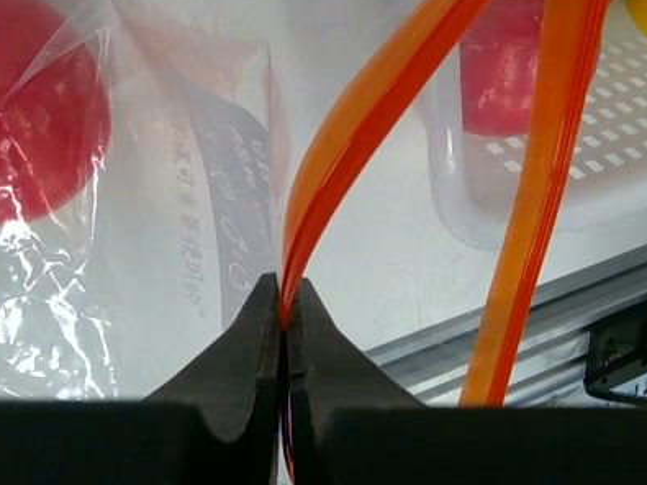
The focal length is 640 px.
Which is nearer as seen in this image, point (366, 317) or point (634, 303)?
point (366, 317)

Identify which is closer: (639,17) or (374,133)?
(374,133)

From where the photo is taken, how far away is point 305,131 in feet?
1.026

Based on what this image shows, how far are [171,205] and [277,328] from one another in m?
0.208

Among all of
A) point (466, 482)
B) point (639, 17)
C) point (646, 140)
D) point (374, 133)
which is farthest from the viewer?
point (639, 17)

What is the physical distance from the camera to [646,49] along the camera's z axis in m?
0.327

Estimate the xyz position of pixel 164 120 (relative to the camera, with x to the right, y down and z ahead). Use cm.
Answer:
(-7.2, -5.5, 28.3)

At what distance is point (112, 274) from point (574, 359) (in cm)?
35.0

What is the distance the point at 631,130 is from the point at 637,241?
19.1 cm

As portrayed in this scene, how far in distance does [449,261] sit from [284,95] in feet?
0.514

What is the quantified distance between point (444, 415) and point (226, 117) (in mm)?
272

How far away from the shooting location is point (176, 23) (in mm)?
264

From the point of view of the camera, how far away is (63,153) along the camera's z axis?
0.695 ft

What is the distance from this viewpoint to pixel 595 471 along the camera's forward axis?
33 millimetres

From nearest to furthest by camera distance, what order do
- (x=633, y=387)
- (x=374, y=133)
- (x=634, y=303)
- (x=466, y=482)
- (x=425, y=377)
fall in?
(x=466, y=482) → (x=374, y=133) → (x=425, y=377) → (x=634, y=303) → (x=633, y=387)

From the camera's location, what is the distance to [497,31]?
242 millimetres

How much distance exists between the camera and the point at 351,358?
0.097m

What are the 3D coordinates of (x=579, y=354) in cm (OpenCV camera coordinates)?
(19.1, 8.3, 48.9)

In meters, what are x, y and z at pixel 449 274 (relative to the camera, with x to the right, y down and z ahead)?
(0.077, 0.019, 0.399)

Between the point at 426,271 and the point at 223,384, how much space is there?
12.35 inches

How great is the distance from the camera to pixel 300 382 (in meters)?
0.088

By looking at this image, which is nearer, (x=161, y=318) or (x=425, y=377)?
(x=161, y=318)

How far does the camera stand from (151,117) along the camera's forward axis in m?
0.280
